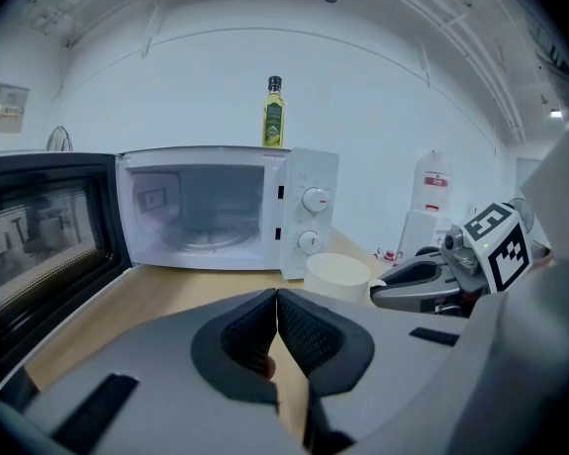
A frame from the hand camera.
The camera is separated from the surface at (320, 96) by 76.1cm.
The distance from the camera to the surface at (281, 202) is 26.6cm.
Between the surface at (187, 109) and the surface at (231, 190), the one that comes first in depth is the surface at (231, 190).
